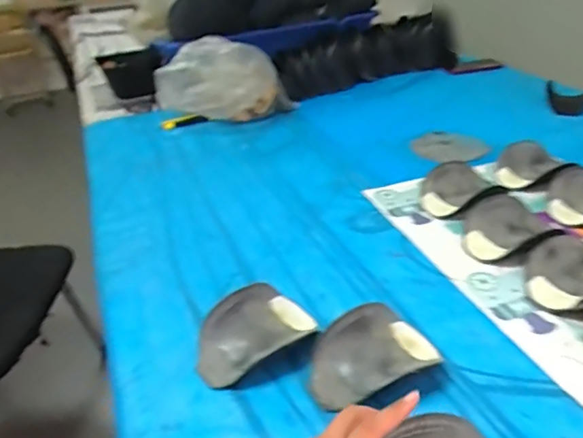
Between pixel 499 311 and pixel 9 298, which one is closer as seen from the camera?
pixel 499 311

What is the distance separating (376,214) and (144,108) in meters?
0.944

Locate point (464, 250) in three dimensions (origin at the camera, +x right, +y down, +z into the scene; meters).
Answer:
(0.253, 0.046, 0.740)

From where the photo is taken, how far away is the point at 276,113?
4.465 ft

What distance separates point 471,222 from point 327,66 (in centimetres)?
86.5

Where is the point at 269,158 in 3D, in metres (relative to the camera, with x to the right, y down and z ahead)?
(-0.049, -0.135, 1.119)

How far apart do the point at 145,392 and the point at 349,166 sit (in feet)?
2.072

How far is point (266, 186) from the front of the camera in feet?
3.210

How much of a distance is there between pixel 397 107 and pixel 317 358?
3.139 feet

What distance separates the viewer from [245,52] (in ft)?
4.209

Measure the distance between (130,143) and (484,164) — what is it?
0.787m

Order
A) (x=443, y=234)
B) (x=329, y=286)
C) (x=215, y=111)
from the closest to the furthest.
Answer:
(x=329, y=286) → (x=443, y=234) → (x=215, y=111)

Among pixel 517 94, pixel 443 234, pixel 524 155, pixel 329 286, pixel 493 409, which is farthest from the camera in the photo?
pixel 517 94

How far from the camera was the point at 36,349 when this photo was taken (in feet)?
4.272

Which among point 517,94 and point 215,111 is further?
point 517,94

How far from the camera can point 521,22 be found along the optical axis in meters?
1.822

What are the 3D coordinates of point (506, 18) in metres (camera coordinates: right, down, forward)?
(0.777, -0.723, 1.825)

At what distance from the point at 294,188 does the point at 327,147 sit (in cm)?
22.7

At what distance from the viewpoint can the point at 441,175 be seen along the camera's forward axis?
0.882 meters

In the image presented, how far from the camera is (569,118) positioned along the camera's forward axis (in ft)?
4.063

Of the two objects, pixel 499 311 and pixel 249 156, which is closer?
pixel 499 311

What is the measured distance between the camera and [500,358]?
0.573m

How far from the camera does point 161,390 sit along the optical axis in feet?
1.818
